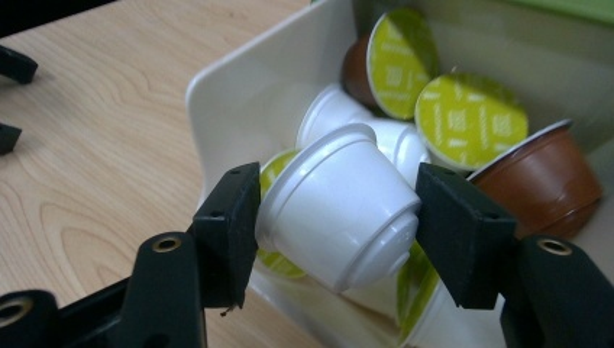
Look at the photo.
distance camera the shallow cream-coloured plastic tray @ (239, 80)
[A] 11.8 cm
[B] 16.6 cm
[A]
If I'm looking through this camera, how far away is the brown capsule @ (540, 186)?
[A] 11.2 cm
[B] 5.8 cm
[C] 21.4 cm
[A]
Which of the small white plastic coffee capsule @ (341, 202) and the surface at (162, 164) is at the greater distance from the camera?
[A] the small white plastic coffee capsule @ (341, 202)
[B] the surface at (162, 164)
[B]
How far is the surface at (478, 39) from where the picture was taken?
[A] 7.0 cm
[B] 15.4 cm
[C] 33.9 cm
[B]
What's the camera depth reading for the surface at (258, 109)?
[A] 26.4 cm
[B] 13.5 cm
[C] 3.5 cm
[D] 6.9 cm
[B]
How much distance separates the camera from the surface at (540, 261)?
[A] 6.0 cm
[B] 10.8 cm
[A]
